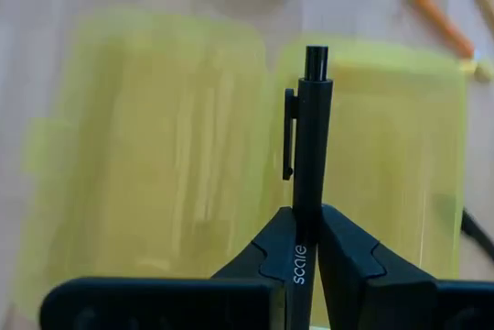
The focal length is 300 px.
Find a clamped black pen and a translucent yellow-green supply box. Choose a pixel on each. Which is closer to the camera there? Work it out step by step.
Clamped black pen: at (309, 137), depth ≈ 8.5 cm
Translucent yellow-green supply box: at (159, 164), depth ≈ 22.3 cm
Depths: 8.5 < 22.3
Closer: clamped black pen
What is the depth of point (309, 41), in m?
0.26
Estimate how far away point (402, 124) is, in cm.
25.6
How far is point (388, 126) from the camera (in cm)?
25.3
